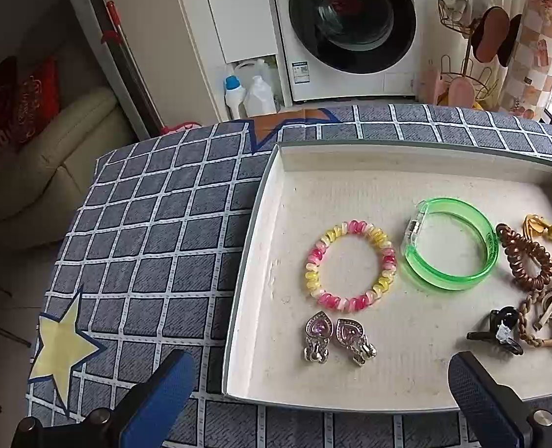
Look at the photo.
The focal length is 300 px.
<question>how far is the point at <434, 127> from the point at <80, 198> in real life</question>
<answer>roughly 107 cm</answer>
<question>Camera distance of the point at <321, 252>?</question>
<answer>roughly 22 cm</answer>
<question>I need to know: is the point at <80, 198> over 200 cm from the camera?</question>
<answer>no</answer>
<question>Give me the depth of the point at <103, 79>.</question>
<answer>roughly 100 cm</answer>
<question>The point at <216, 102> or the point at <434, 127>: which one is nearer the camera?</question>
<answer>the point at <434, 127></answer>
<question>what depth is the point at <313, 269> at</question>
<answer>roughly 21 cm</answer>
<question>Give me the depth of the point at <228, 184>.</question>
<answer>roughly 30 cm</answer>
<question>I want to know how far the point at <103, 79> is from the point at <313, 269>.</question>
<answer>roughly 127 cm</answer>
